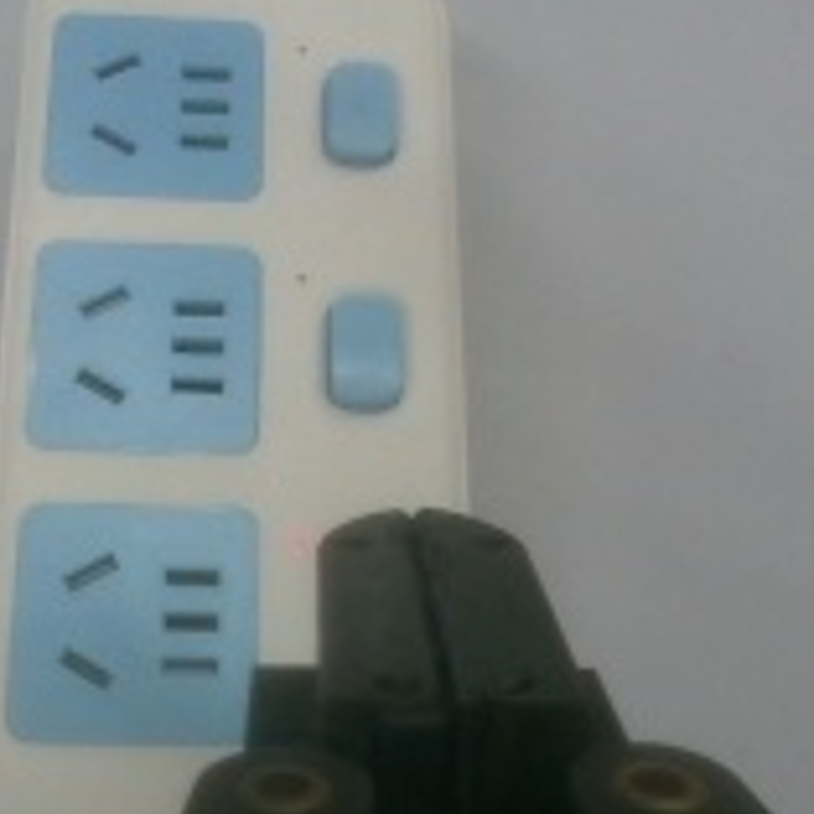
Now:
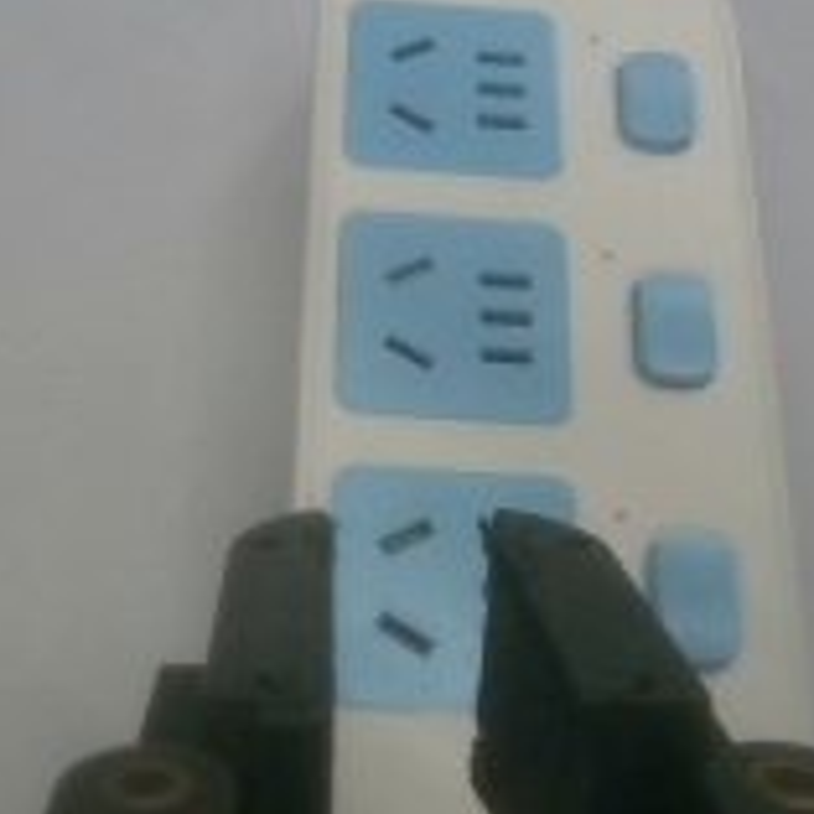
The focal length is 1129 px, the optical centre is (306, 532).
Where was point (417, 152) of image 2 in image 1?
[117, 177]
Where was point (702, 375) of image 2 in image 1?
[391, 397]
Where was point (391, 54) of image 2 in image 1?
[95, 73]
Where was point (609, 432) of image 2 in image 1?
[296, 459]
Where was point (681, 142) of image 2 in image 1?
[385, 155]
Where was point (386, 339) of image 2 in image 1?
[78, 374]
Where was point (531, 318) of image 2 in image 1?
[223, 346]
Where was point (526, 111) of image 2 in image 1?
[229, 129]
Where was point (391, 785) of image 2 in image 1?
out of view
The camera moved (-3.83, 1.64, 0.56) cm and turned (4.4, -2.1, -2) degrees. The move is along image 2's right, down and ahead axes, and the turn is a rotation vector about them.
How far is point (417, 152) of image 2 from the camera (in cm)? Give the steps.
Same point in image 1: (117, 177)
Lens distortion: small
With the camera's turn undone = (117, 177) rotated by (-4.4, 2.1, 2) degrees = (173, 266)
Shift in x = 173 - 417 = -244 px
Pixels from centre = 173 - 306 = -133 px
Depth = (focal length * move right - pixels from centre * move ahead) / shift = (1129 * (-3.83) - (-133) * 0.56) / (-244) = (-4324.07 - (-74.48)) / (-244) = -4249.59 / (-244) = 17.4 cm
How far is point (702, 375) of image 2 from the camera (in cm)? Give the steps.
Same point in image 1: (391, 397)
Lens distortion: small
With the camera's turn undone = (391, 397) rotated by (-4.4, 2.1, 2) degrees = (435, 488)
Shift in x = 435 - 702 = -267 px
Pixels from centre = 435 - 306 = 129 px
Depth = (focal length * move right - pixels from centre * move ahead) / shift = (1129 * (-3.83) - 129 * 0.56) / (-267) = (-4324.07 - 72.24) / (-267) = -4396.31 / (-267) = 16.5 cm
